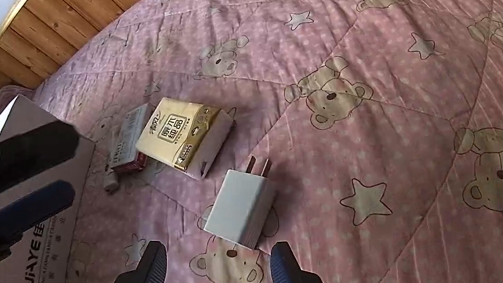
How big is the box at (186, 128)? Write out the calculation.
Actual span ≈ 5.3 cm
Opposite edges: (169, 165), (198, 104)
Span in the image = √((198 − 169)² + (165 − 104)²) = 68 px
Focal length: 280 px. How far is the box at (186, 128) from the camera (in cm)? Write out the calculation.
Distance = focal length × actual span / span in the image = 280 × 5.3 / 68 = 21.8 cm
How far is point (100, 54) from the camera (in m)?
0.485
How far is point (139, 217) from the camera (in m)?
0.231
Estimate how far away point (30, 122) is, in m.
0.250
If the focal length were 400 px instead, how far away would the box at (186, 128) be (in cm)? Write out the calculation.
Distance = focal length × actual span / span in the image = 400 × 5.3 / 68 = 31.2 cm
